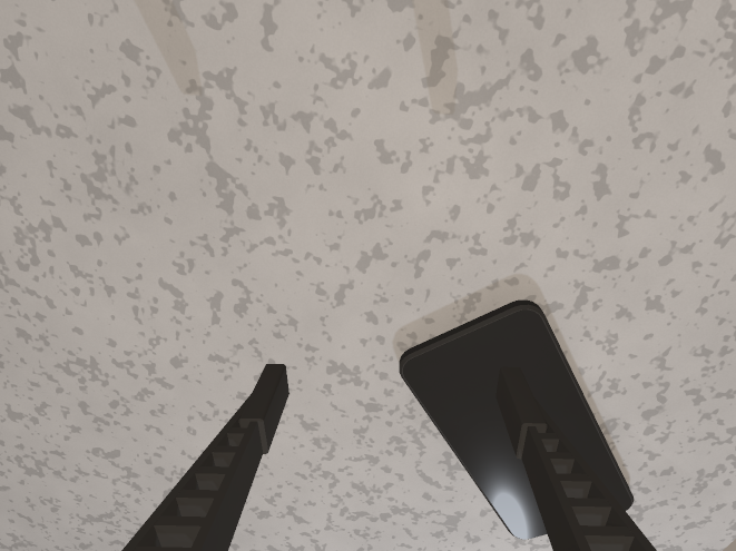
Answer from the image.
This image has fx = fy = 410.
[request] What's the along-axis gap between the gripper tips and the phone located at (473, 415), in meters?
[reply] 0.044m
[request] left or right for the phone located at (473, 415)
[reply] Right
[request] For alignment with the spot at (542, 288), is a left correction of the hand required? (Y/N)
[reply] N
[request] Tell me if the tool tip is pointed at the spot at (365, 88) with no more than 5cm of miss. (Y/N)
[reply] N
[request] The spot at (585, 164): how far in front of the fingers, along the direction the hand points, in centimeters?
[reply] 4.9cm
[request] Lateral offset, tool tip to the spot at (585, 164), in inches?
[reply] 3.0in to the right
